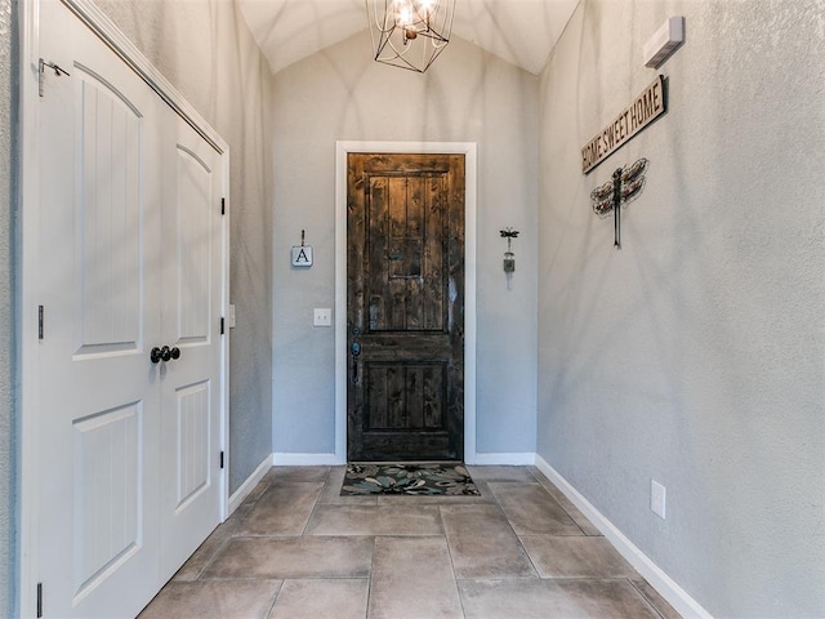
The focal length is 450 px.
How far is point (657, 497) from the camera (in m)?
1.78
